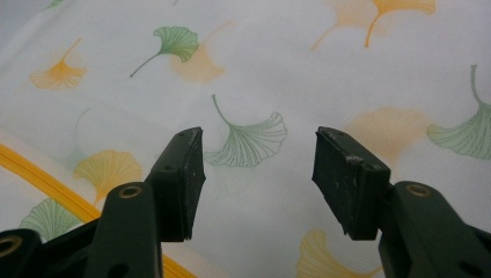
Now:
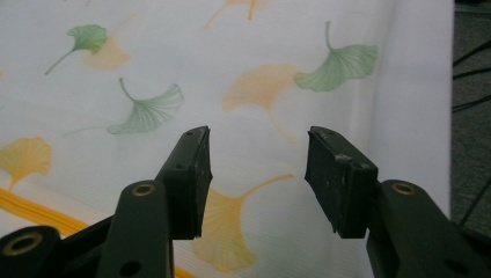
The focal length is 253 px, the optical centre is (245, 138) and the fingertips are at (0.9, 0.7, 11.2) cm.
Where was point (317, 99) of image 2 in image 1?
[461, 164]
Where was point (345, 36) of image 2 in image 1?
out of view
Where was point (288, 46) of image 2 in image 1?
[419, 89]
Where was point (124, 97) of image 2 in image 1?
[218, 119]
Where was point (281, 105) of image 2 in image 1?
[411, 163]
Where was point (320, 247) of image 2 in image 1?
out of view
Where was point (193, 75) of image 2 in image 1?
[299, 106]
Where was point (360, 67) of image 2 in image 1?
out of view
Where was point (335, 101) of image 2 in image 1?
[486, 171]
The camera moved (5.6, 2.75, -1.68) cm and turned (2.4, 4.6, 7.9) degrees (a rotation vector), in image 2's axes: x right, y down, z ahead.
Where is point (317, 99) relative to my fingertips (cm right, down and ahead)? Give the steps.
Same point in image 1: (461, 164)
Lens distortion: small
With the camera's turn undone = (461, 164) rotated by (-2.4, -4.6, -7.9) degrees = (431, 146)
Disparity in x = 431 - 317 = 114 px
Pixels from centre = 431 - 245 = 186 px
Depth = (focal length * move right - pixels from centre * move ahead) / disparity = (253 * 5.6 - 186 * (-1.68)) / 114 = (1416.8 - (-312.48)) / 114 = 1729.28 / 114 = 15.2 cm
Right of the camera = (x - centre x) * depth / focal length = (317 - 245) * 15.2 / 253 = 4.3 cm
Down from the camera = (y - centre y) * depth / focal length = (99 - 138) * 15.2 / 253 = -2.3 cm
From the fingertips = (right, down, depth) - fingertips = (4.3, -2.3, 15.2) - (0.9, 0.7, 11.2) = (3.4, -3.0, 4.0) cm
Is that point where the fingertips would close? no
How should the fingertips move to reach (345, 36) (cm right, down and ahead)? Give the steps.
Same point in image 1: out of view, so can't triangulate
Estimated depth ≈ 16.6 cm
Right of the camera ≈ 6.7 cm
Down from the camera ≈ -6.8 cm
From the fingertips = (right, down, depth) - fingertips = (6.7, -6.8, 16.6) - (0.9, 0.7, 11.2) = (5.8, -7.5, 5.4) cm
Is that point where the fingertips would close? no
